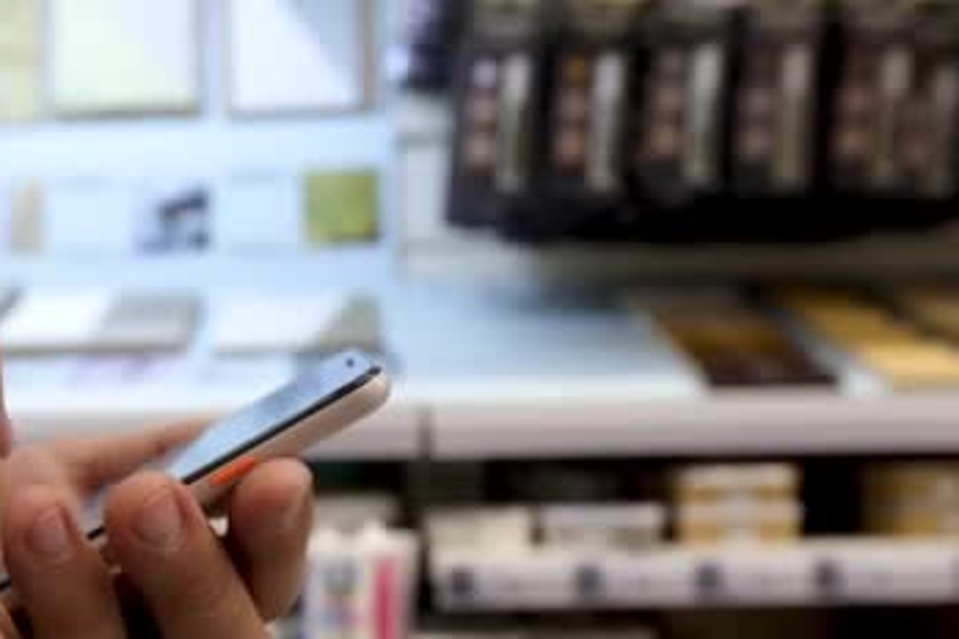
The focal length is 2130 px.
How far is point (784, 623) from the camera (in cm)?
263.4
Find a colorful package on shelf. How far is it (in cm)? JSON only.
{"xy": [356, 637], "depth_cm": 210.4}
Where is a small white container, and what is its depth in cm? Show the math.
Location: (734, 480)
Edge pixels: (673, 483), (797, 477)
Size in pixels = sqrt((797 - 673)^2 + (483 - 477)^2) = 124 px
True size ≈ 12.3 cm
Depth = focal length * true size / size in pixels = 2130 * 12.3 / 124 = 211.3 cm
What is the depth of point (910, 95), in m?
2.289
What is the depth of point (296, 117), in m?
2.736
